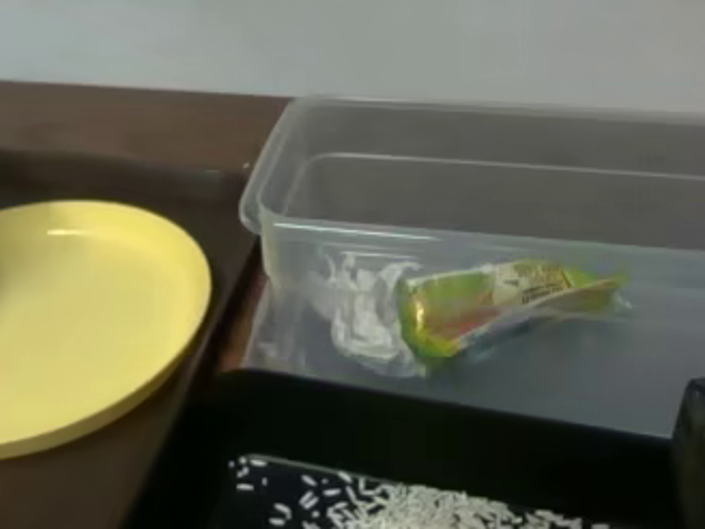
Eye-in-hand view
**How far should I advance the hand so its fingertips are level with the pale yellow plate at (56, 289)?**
0.251 metres.

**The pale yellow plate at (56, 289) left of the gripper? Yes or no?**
Yes.

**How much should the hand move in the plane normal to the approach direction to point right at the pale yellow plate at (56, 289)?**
0.144 metres left, 0.136 metres down.

